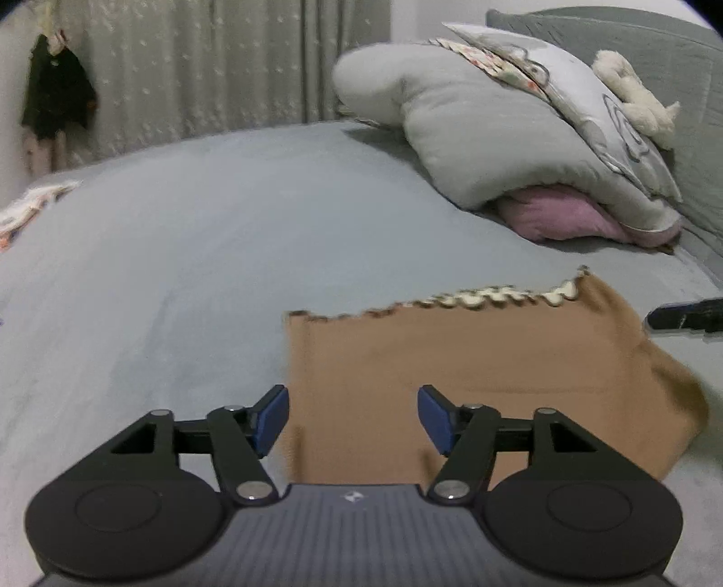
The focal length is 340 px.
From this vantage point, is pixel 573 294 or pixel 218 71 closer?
pixel 573 294

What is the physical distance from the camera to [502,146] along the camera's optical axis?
440 millimetres

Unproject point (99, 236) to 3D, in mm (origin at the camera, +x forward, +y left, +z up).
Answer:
(442, 433, 127)

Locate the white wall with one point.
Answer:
(11,113)

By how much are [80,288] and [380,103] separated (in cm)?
74.2

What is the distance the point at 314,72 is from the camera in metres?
1.780

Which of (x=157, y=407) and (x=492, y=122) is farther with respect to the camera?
(x=492, y=122)

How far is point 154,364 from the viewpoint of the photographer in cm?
24.7

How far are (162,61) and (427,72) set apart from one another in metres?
1.950

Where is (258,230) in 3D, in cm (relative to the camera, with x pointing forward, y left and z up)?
(42.9, 12.7, 10.7)

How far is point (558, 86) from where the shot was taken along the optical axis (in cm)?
43.1

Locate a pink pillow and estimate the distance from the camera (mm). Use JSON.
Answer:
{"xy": [556, 216], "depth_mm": 430}

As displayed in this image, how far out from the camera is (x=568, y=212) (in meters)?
0.422

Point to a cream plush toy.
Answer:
(633, 99)

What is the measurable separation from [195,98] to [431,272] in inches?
83.81

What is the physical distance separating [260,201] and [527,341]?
0.439 m

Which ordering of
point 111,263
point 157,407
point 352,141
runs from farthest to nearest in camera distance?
1. point 352,141
2. point 111,263
3. point 157,407

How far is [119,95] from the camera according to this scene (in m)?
1.454

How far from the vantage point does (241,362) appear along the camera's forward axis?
25.5cm

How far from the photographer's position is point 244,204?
0.500m
